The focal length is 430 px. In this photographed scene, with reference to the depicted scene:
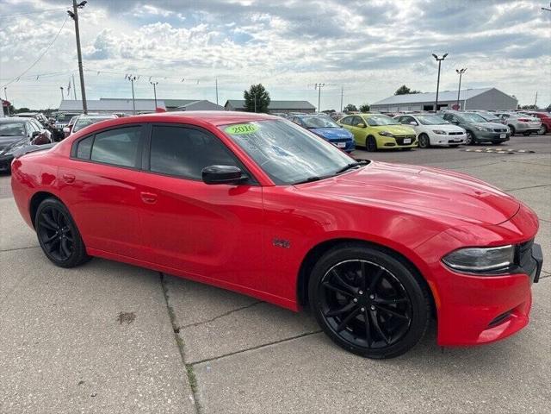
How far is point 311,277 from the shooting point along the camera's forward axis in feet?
9.12

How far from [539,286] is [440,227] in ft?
6.43

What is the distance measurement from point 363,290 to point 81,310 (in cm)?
227

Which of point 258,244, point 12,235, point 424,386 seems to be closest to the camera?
point 424,386

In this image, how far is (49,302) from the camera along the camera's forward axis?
359cm

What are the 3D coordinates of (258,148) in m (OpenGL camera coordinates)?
(-0.13, 0.44, -3.22)

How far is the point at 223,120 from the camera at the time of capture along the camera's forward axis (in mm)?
3439

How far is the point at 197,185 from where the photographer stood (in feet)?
10.4

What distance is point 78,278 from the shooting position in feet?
13.4

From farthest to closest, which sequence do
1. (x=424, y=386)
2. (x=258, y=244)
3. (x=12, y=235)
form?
(x=12, y=235), (x=258, y=244), (x=424, y=386)

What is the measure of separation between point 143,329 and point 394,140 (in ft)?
46.6

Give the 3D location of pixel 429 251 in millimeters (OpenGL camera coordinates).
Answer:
(840, -242, -2338)

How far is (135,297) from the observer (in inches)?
145

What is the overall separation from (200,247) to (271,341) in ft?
2.86

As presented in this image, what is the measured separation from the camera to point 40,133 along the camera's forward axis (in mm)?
13117

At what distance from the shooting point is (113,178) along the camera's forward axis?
3639 mm

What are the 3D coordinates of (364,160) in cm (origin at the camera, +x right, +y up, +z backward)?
(83, 43, -399)

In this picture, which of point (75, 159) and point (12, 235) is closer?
point (75, 159)

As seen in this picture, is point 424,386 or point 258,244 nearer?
point 424,386

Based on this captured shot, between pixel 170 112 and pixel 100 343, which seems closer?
pixel 100 343

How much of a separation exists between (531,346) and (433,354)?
667 millimetres

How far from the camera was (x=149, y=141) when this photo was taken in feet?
11.8

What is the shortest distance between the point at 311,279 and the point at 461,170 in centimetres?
901
